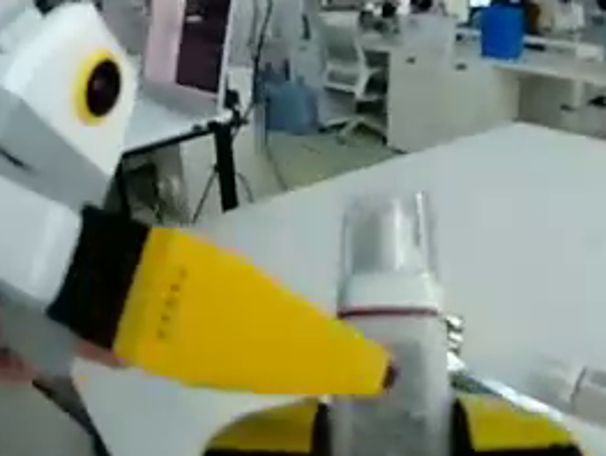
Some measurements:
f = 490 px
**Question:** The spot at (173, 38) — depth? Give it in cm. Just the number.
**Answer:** 79

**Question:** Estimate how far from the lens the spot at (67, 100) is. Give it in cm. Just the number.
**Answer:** 15

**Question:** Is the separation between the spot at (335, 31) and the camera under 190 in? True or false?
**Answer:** true

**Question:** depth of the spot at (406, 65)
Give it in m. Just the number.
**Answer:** 3.04

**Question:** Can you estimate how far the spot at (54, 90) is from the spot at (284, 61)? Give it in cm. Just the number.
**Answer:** 426

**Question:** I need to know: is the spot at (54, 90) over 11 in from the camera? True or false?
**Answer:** false

